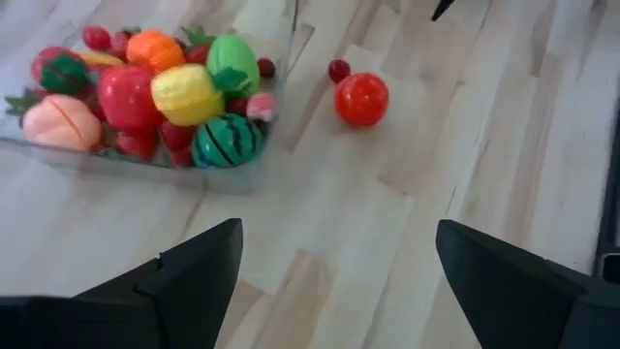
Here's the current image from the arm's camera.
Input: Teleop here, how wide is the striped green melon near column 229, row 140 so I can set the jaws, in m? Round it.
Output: 0.06 m
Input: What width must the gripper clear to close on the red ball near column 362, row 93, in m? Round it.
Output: 0.05 m
